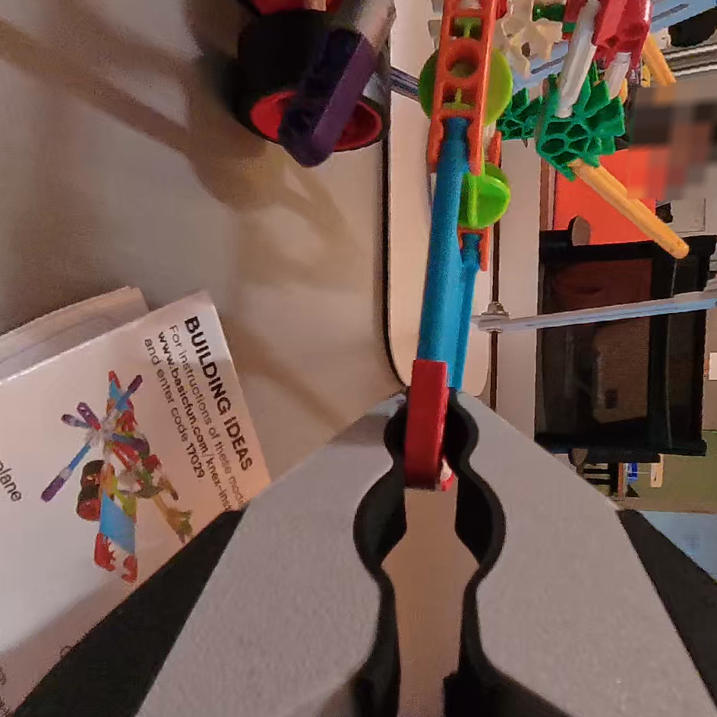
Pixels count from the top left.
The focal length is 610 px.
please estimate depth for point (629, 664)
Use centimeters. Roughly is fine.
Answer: 6
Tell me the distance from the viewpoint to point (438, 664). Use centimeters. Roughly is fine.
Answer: 33
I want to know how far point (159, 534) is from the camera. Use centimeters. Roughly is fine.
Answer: 13
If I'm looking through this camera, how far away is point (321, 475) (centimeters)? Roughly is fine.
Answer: 10
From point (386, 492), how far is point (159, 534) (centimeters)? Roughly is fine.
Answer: 6
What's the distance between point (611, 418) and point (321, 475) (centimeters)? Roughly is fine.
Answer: 136
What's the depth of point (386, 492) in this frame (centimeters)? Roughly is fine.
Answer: 10
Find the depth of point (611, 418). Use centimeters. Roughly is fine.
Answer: 133
